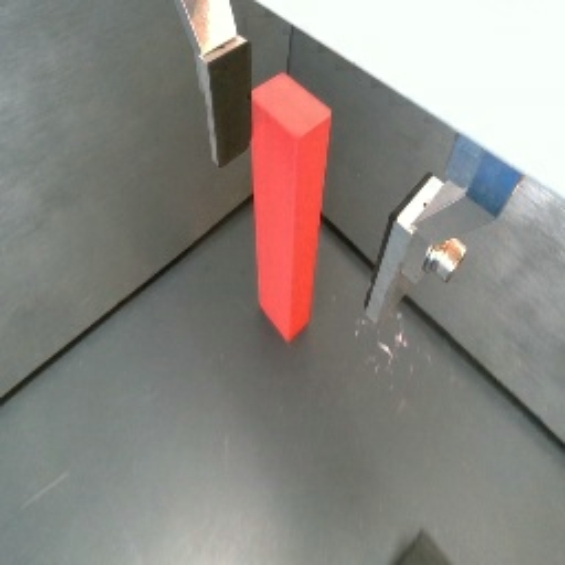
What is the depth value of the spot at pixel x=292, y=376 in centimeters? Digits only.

27.5

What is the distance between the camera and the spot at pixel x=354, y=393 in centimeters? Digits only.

26.8

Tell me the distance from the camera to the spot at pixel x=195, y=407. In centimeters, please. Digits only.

26.3

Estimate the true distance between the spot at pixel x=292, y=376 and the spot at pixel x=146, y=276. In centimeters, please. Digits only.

14.4

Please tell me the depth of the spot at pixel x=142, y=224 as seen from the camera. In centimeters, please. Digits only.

30.2

